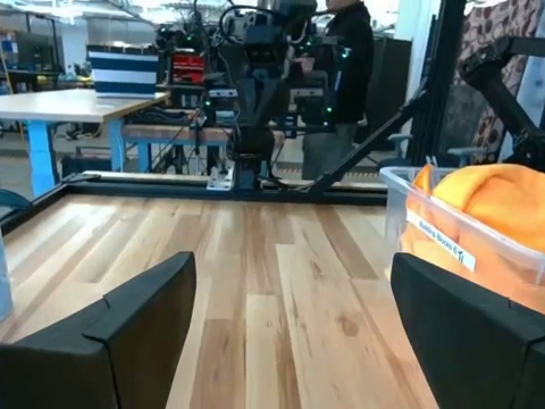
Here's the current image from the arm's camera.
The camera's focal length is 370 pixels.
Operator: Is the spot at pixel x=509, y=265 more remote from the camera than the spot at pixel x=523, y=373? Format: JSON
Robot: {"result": true}
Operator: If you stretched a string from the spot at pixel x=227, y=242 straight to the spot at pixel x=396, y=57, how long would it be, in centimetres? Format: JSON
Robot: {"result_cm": 240.6}
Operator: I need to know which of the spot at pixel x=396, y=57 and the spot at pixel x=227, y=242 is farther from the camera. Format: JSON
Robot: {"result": "spot at pixel x=396, y=57"}
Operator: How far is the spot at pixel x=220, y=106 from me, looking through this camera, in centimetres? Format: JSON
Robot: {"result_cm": 56.5}
